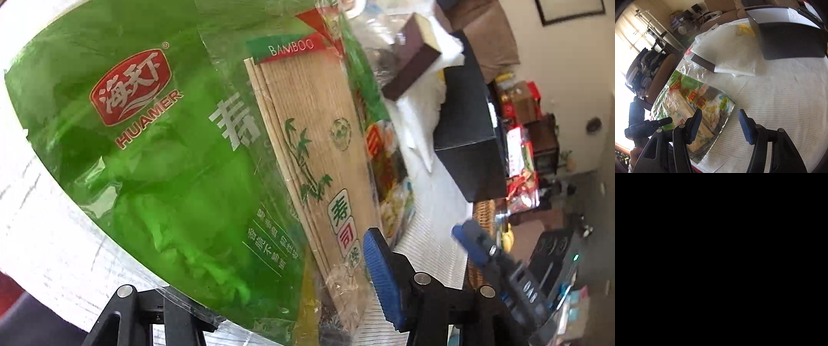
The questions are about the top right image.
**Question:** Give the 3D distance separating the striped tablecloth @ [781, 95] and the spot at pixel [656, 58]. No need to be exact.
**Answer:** 126 cm or so.

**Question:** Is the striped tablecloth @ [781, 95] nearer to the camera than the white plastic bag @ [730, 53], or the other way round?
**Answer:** The striped tablecloth, by the look of it.

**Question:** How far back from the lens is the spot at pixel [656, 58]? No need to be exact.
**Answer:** The depth is 80 cm.

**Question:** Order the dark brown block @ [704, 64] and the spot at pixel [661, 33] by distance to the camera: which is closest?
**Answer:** Looks like the dark brown block @ [704, 64].

